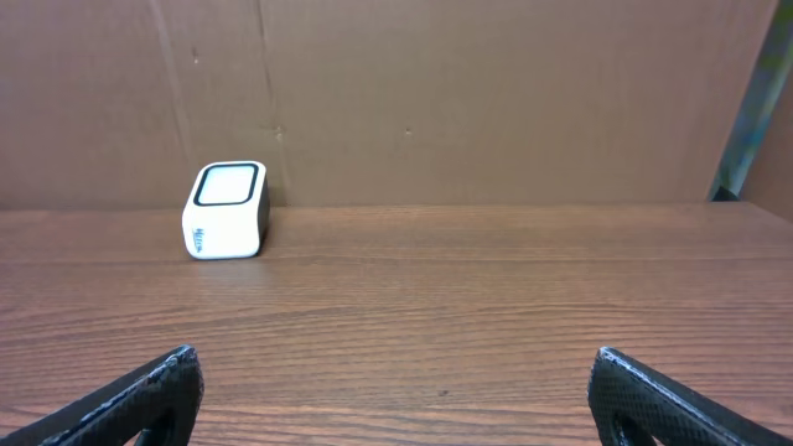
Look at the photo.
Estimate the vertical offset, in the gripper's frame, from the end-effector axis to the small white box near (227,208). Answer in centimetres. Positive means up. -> -11.6
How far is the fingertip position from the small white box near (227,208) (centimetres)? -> 44.2
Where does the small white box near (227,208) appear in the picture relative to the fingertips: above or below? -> above
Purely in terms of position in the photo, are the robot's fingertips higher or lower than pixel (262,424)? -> higher
